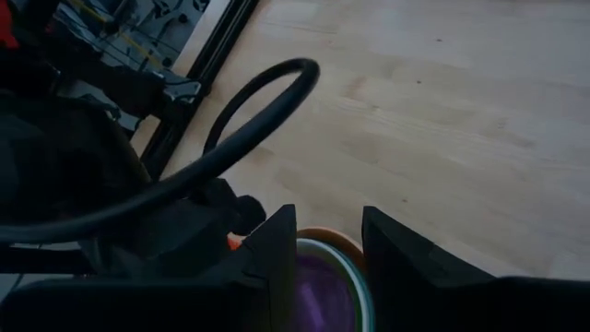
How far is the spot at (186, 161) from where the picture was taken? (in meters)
0.631 m
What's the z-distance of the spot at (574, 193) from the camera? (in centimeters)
30.9 cm
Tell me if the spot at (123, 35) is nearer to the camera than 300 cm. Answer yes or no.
yes
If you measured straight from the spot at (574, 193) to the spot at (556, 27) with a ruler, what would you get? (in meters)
0.212 m
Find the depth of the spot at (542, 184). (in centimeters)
32.4 cm
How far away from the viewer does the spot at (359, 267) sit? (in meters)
0.308 m
